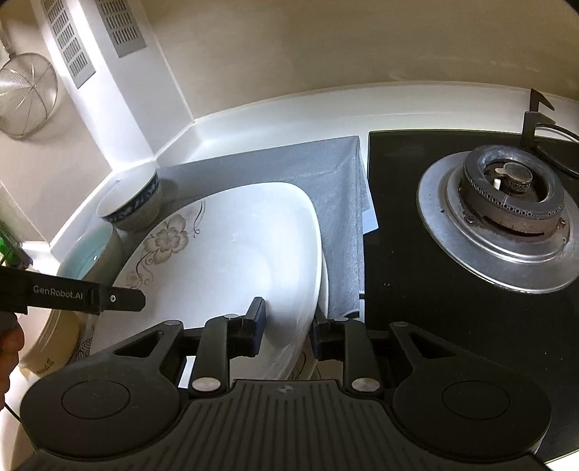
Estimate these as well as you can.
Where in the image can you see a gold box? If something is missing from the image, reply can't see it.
can't see it
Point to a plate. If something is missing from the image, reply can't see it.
x=235, y=253
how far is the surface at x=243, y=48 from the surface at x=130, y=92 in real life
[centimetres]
Close to 21.7 cm.
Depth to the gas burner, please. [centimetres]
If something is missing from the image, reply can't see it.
The gas burner sits about 16.9 cm away.
